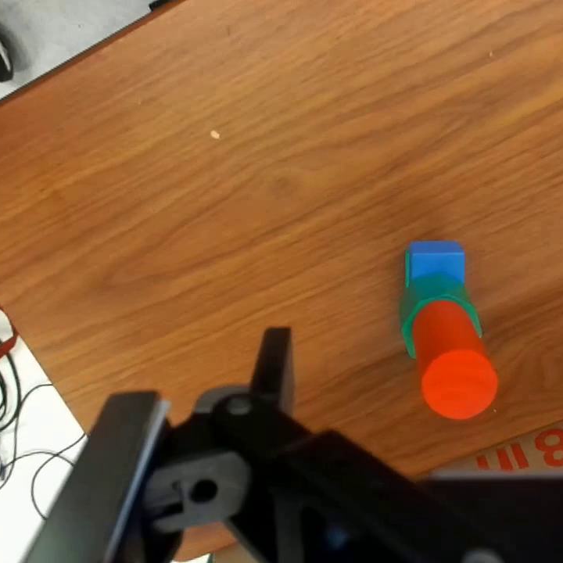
the depth at the cylinder at (459, 380)? 9.2in
I'm curious how wide the cylinder at (459, 380) is. 1.1in
